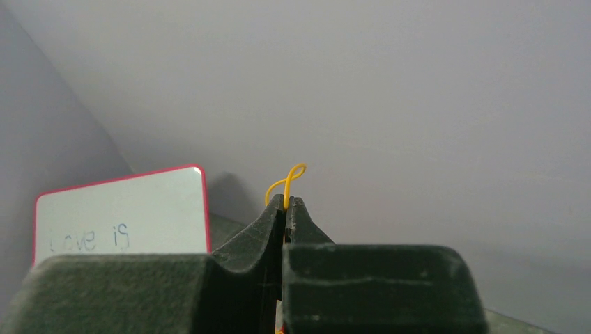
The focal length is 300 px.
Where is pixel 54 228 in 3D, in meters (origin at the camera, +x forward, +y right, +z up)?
(0.620, -0.511, -0.131)

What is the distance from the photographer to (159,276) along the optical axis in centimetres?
3.2

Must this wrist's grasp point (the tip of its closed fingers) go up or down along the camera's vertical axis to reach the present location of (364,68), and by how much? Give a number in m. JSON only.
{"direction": "up", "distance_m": 0.124}

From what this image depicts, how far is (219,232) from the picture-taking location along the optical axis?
719 mm

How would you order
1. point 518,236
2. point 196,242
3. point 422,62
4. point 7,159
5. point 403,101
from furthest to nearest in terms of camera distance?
1. point 7,159
2. point 196,242
3. point 518,236
4. point 403,101
5. point 422,62

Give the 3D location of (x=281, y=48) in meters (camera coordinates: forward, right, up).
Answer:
(0.358, -0.023, 0.139)

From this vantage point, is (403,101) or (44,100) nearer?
(403,101)

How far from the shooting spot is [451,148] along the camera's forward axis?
1.119ft

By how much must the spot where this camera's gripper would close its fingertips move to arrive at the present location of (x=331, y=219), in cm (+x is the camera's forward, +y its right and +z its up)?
(39.7, 6.1, -7.9)

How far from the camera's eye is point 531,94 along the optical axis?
0.27 metres

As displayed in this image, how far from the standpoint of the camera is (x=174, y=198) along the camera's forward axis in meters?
0.55

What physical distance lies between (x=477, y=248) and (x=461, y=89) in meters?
0.25

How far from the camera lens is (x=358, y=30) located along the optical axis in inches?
11.92

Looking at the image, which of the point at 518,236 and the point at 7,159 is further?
the point at 7,159

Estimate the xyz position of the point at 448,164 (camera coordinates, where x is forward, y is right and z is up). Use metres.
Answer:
(0.357, 0.175, 0.001)

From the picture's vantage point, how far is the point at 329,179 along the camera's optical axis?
1.567 feet

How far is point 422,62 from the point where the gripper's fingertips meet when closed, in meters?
0.23

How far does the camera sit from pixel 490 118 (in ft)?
0.98

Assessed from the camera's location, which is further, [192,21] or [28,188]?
[28,188]

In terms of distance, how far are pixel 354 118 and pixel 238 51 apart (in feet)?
0.57

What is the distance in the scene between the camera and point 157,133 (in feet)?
2.13

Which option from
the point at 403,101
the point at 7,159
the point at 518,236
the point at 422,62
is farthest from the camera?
the point at 7,159

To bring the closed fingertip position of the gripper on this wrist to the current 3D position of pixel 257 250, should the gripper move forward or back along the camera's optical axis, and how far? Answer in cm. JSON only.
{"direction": "back", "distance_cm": 6.8}

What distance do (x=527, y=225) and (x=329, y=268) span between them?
1.402 ft

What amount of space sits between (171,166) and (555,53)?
0.71 metres

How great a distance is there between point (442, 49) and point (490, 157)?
0.13 metres

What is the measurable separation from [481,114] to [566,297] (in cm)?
30.7
